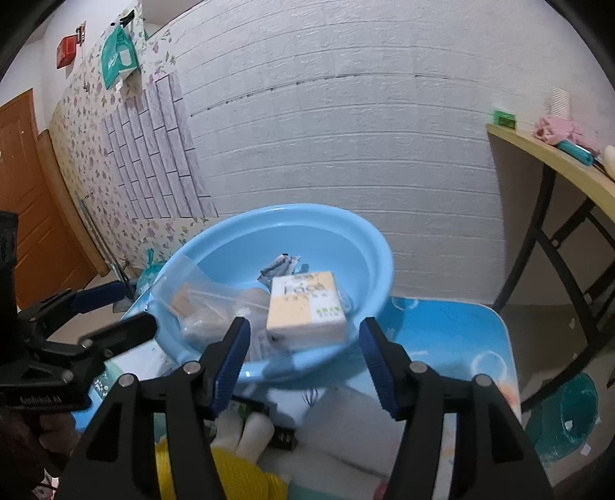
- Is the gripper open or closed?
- It is open.
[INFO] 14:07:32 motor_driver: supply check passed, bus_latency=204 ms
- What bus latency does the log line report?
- The log line reports a bus latency of 204 ms.
- Camera-wise, the spot at 252,140 or the spot located at 308,307, which is closer?
- The spot located at 308,307, by the look of it.
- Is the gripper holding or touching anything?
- The gripper does not appear to be holding anything between its fingers.
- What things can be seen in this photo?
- In view are a blue basin with a small box and clear plastic packaging in it, black gripper parts, a white brick-patterned wall, a brown door, a wooden-topped table with dark legs, and a teal bin.
- Distance of the light blue basin located at 369,246 relative to the spot located at 308,307 (mm)? No need to be exact.
- That's roughly 124 mm.
